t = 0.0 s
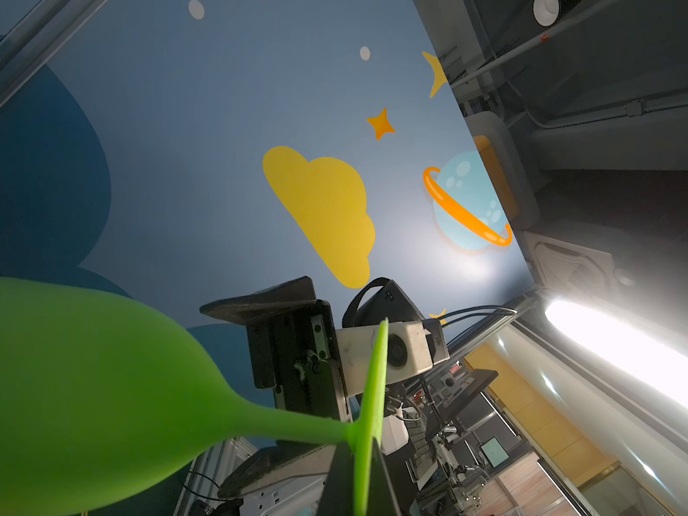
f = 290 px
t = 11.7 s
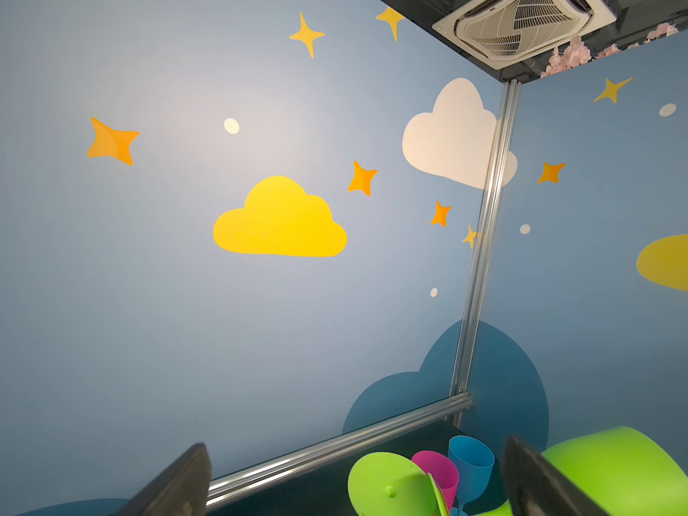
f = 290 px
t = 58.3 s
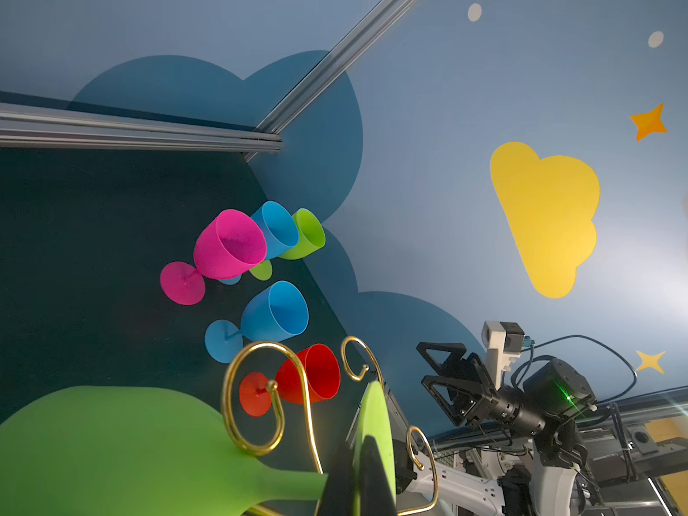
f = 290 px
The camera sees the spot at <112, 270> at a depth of 16.8 inches.
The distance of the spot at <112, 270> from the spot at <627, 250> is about 37.5 inches.
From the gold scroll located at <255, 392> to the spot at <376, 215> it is 19.2 inches.
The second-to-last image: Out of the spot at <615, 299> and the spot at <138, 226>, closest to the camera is the spot at <138, 226>.
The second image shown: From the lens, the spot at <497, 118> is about 31.2 inches away.
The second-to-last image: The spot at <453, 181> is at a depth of 29.4 inches.
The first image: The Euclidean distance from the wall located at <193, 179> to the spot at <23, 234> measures 13.7 inches.
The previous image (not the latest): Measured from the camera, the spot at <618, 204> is 23.4 inches away.
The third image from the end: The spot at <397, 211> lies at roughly 27.9 inches from the camera.
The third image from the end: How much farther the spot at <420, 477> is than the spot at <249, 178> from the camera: 5.4 inches.
